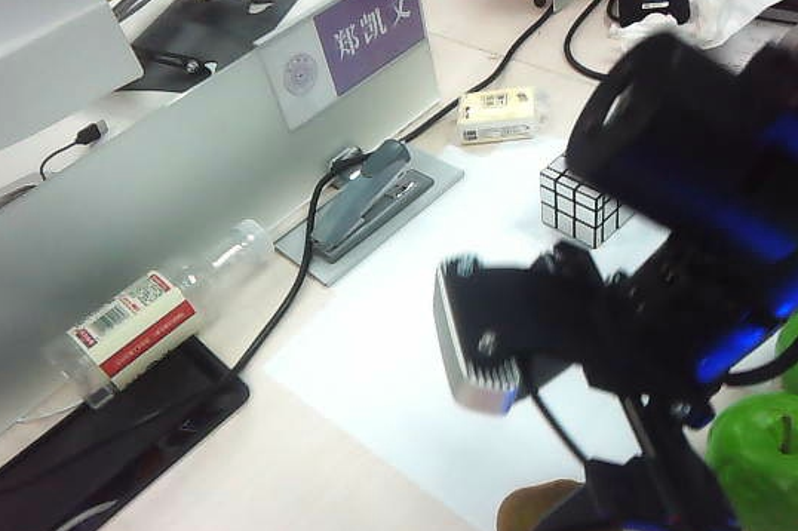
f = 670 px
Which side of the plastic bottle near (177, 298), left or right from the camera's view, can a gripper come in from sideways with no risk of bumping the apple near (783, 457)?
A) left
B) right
A)
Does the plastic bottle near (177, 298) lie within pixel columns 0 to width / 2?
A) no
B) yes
B)
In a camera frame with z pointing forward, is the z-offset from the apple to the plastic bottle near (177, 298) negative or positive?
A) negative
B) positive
B)
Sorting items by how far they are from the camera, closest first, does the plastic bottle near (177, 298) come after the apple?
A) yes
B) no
A)
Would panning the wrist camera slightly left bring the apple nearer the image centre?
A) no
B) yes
A)
